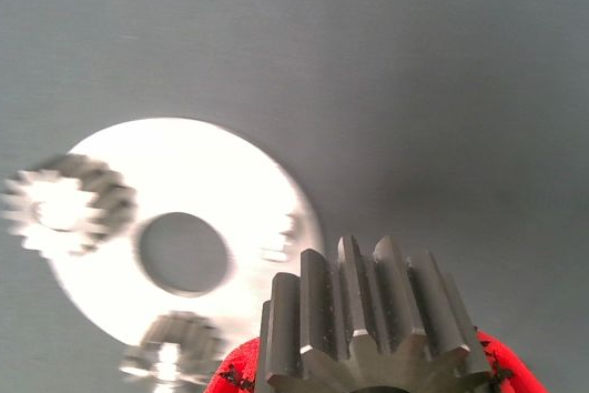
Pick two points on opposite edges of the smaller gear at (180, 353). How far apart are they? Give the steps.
True size ≈ 3.9 cm
Endpoints: (153, 380), (210, 325)
Size in the image = √((210 − 153)² + (380 − 325)²) = 79 px
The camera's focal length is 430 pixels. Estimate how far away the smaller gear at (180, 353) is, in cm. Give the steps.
Distance from the camera = focal length × true size / size in the image = 430 × 3.9 / 79 = 21.2 cm
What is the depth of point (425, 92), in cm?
18.5
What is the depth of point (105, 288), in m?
0.22
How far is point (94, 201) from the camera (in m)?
0.18
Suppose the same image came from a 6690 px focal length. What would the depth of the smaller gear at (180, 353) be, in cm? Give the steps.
Distance from the camera = focal length × true size / size in the image = 6690 × 3.9 / 79 = 330.3 cm
